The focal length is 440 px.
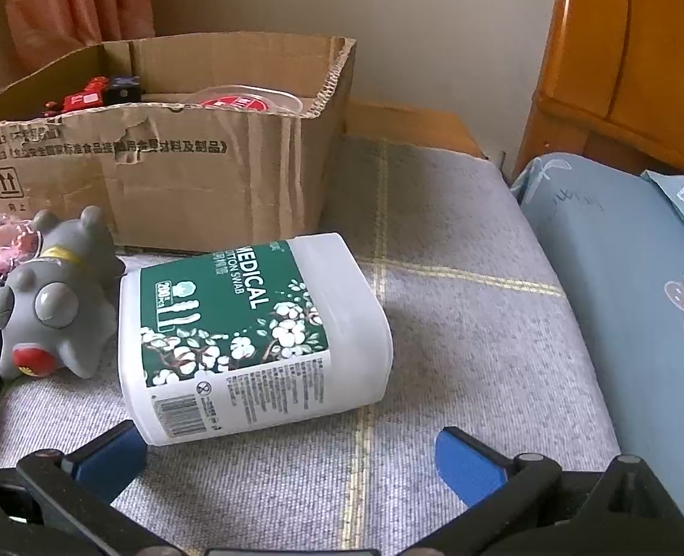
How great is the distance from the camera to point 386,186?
0.958ft

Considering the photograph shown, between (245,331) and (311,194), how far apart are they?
8.5cm

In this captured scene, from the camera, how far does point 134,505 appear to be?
0.121 metres

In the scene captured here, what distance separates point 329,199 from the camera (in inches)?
10.64

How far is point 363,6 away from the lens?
0.754m

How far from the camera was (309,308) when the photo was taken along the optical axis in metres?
0.138

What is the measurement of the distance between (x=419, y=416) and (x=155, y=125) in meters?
0.157

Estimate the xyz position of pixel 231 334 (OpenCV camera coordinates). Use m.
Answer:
(-0.032, 0.016, 0.127)

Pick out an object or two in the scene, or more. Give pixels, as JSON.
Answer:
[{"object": "round lid", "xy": [246, 98]}]

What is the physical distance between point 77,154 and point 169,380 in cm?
12.8

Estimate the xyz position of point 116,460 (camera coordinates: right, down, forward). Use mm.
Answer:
(-58, 47, 99)

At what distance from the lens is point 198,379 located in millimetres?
118

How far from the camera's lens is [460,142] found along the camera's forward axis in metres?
0.375

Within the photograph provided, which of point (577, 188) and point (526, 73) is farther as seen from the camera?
point (526, 73)

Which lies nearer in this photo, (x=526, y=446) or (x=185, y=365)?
(x=185, y=365)

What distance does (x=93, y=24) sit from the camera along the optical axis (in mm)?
533

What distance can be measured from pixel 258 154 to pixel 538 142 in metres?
0.659

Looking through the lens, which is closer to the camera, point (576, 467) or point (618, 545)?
point (618, 545)
